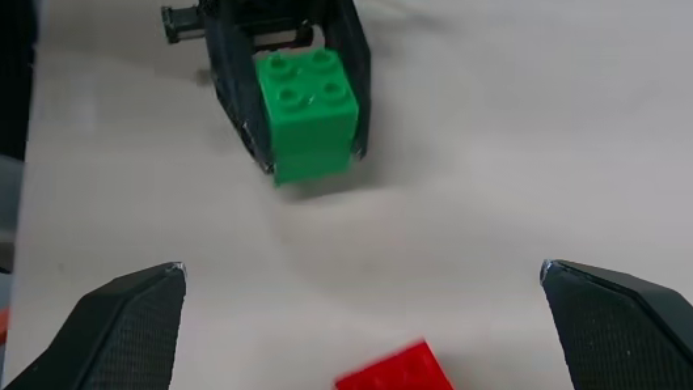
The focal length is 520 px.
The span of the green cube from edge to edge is 3.2 cm.
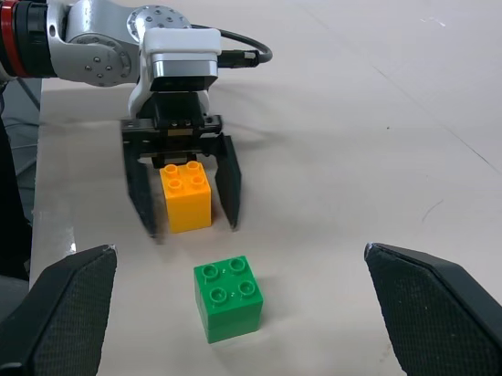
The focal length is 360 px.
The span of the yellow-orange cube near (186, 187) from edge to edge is 3.0 cm.
